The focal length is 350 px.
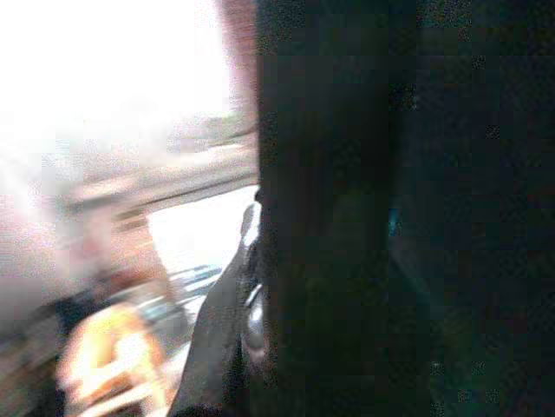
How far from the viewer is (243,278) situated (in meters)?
0.070

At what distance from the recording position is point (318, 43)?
5.5 centimetres

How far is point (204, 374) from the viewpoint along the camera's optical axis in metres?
0.059

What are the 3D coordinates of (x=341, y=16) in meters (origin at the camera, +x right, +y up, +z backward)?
(0.009, 0.029, -0.054)

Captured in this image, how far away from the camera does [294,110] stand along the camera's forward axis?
57 mm

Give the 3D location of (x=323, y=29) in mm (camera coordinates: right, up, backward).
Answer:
(6, 28, -55)

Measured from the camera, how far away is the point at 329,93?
5.6 centimetres

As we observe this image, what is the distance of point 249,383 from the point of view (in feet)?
0.194

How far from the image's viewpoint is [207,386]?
57mm

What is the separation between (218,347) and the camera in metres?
0.061

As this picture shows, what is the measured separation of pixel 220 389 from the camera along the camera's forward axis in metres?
0.056

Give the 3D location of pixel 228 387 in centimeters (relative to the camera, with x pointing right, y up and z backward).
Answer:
(-0.9, -2.9, -5.7)
